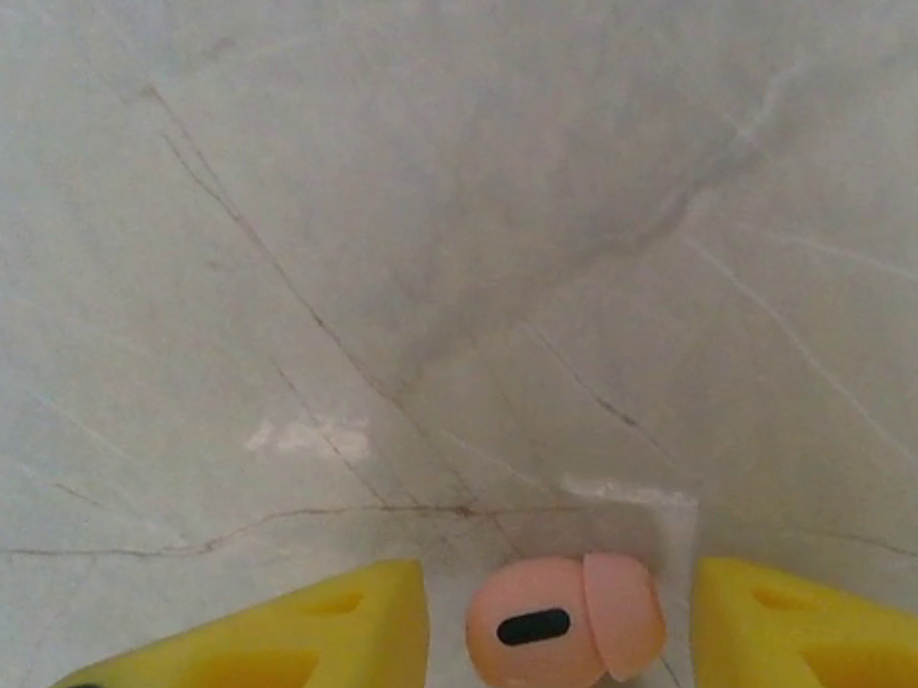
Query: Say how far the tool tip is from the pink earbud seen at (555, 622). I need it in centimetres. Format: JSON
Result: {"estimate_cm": 0.5}
